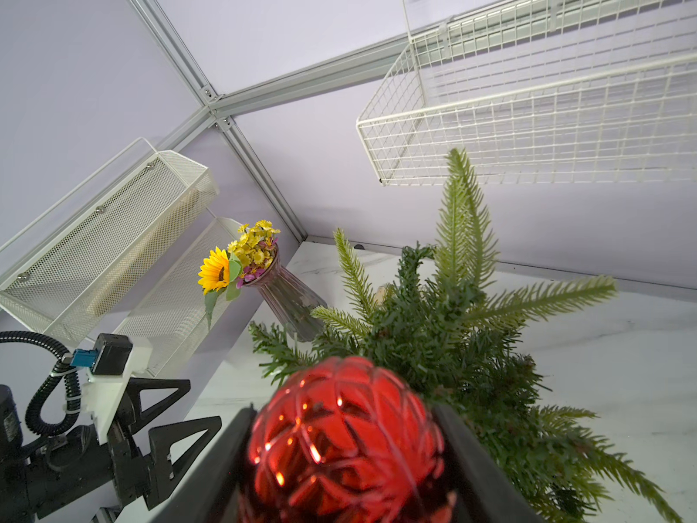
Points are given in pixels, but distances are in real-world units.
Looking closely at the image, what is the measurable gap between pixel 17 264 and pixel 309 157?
0.518m

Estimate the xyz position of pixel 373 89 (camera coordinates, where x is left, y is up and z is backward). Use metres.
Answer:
(-0.039, 0.247, -0.448)

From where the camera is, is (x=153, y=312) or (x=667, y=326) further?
(x=153, y=312)

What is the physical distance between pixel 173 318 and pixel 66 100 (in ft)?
1.294

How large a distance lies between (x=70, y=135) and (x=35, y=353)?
1.111 feet

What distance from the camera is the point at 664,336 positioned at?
41.3 centimetres

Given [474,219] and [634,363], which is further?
[634,363]

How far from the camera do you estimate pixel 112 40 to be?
0.500 metres

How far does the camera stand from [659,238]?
41.9 centimetres

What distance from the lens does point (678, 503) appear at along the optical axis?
1.062 ft

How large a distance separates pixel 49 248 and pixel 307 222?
0.551 m

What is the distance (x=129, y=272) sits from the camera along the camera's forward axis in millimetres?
448

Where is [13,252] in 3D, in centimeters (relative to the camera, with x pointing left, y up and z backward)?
(51.3, 1.3, -43.5)

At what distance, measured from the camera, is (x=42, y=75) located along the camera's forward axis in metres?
0.439

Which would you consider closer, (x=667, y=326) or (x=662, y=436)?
(x=662, y=436)

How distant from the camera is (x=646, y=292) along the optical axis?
0.453m

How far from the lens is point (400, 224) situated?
0.670 metres
